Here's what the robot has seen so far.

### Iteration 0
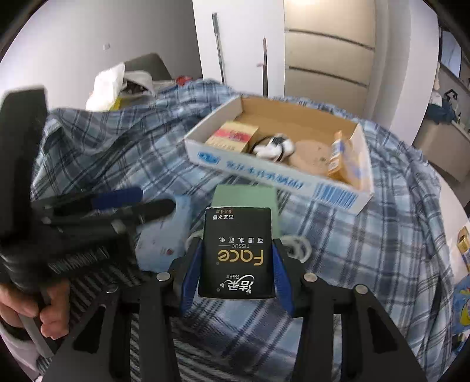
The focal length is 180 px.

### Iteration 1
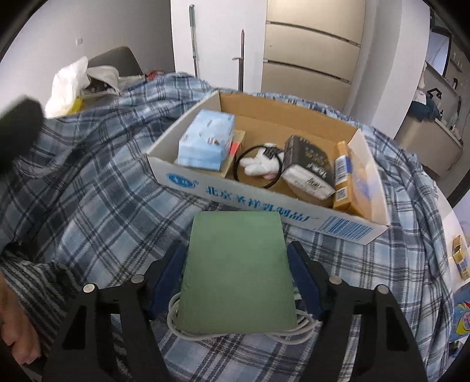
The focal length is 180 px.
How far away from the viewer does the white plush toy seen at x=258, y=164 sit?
183 millimeters.
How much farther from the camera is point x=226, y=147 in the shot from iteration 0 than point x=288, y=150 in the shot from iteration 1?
65 millimeters.
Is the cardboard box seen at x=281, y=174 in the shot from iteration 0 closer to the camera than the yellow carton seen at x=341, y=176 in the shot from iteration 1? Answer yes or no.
No.
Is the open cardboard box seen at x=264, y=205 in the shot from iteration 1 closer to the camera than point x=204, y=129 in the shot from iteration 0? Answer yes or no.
Yes.
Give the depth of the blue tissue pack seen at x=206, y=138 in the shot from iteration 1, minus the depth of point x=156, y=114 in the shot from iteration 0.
-170 millimeters.
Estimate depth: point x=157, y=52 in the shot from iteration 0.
2019 millimeters.
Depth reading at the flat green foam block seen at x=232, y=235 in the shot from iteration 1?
129 millimeters.
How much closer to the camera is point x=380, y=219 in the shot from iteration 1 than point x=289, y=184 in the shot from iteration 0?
66 millimeters.
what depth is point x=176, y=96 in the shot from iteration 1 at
314 millimeters.
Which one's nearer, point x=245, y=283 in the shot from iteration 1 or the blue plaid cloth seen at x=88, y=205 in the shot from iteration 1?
Point x=245, y=283 in the shot from iteration 1.
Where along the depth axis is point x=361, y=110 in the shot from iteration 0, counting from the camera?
798 millimeters.
